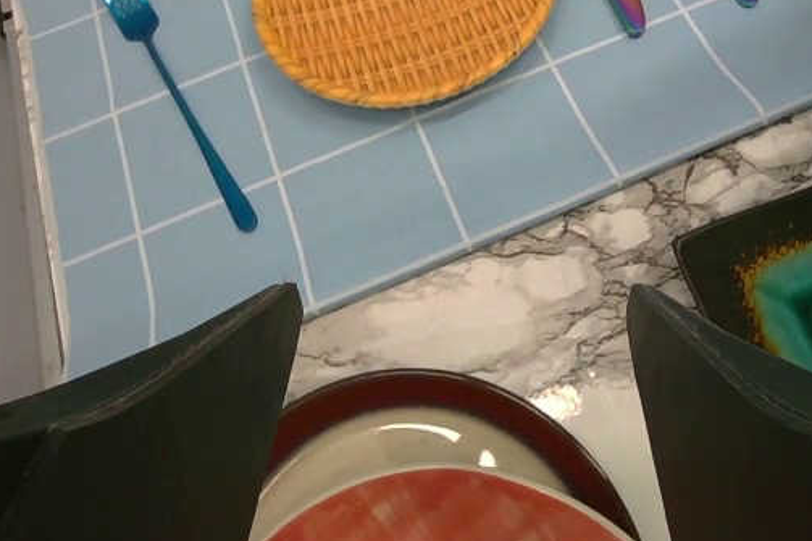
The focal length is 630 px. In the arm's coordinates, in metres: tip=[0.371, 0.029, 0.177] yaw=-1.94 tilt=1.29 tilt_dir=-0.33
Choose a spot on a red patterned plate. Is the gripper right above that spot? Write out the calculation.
Red patterned plate: at (428, 533)
Spot straight below the gripper: (511, 391)
Offset right in the picture ≈ -0.032 m
Offset up in the picture ≈ -0.055 m
Picture right, in the arm's axes = (cos(yaw), sin(yaw)) = (cos(-1.94), sin(-1.94)) = (-0.361, -0.933)
Picture up, in the arm's axes = (-sin(yaw), cos(yaw)) = (0.933, -0.361)
Move = offset right * picture right + offset up * picture up = -0.032 * (-0.361, -0.933) + (-0.055) * (0.933, -0.361) = (-0.040, 0.050) m
New position = tip + move = (0.371, 0.029) + (-0.040, 0.050) = (0.331, 0.079) m
Distance to move = sqrt((-0.040)^2 + 0.050^2) = 0.064 m
Lined up (within 0.02 m)? 0.064 >= 0.02, so no
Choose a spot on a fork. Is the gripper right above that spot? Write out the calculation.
Fork: at (126, 4)
Spot straight below the gripper: (511, 391)
Offset right in the picture ≈ -0.234 m
Offset up in the picture ≈ 0.236 m
Picture right, in the arm's axes = (cos(yaw), sin(yaw)) = (cos(-1.94), sin(-1.94)) = (-0.361, -0.933)
Picture up, in the arm's axes = (-sin(yaw), cos(yaw)) = (0.933, -0.361)
Move = offset right * picture right + offset up * picture up = -0.234 * (-0.361, -0.933) + 0.236 * (0.933, -0.361) = (0.305, 0.133) m
New position = tip + move = (0.371, 0.029) + (0.305, 0.133) = (0.676, 0.162) m
Distance to move = sqrt(0.305^2 + 0.133^2) = 0.333 m
Lined up (within 0.02 m)? 0.333 >= 0.02, so no
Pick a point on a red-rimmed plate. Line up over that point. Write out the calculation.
Red-rimmed plate: at (375, 423)
Spot straight below the gripper: (511, 391)
Offset right in the picture ≈ -0.062 m
Offset up in the picture ≈ -0.011 m
Picture right, in the arm's axes = (cos(yaw), sin(yaw)) = (cos(-1.94), sin(-1.94)) = (-0.361, -0.933)
Picture up, in the arm's axes = (-sin(yaw), cos(yaw)) = (0.933, -0.361)
Move = offset right * picture right + offset up * picture up = -0.062 * (-0.361, -0.933) + (-0.011) * (0.933, -0.361) = (0.012, 0.062) m
New position = tip + move = (0.371, 0.029) + (0.012, 0.062) = (0.383, 0.091) m
Distance to move = sqrt(0.012^2 + 0.062^2) = 0.063 m
Lined up already (within 0.02 m)? 0.063 >= 0.02, so no
